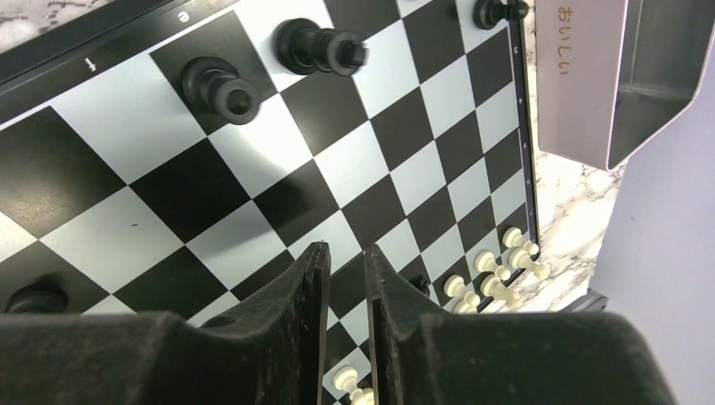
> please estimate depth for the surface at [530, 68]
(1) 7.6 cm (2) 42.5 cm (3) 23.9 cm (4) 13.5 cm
3
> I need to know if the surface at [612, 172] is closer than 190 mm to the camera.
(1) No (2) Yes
1
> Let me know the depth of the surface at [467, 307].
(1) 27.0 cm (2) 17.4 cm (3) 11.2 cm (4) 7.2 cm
1
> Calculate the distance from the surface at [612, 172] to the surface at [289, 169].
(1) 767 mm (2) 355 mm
2
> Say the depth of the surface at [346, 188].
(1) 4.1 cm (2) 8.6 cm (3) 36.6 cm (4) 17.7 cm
4
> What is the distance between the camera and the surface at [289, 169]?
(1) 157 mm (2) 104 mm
1
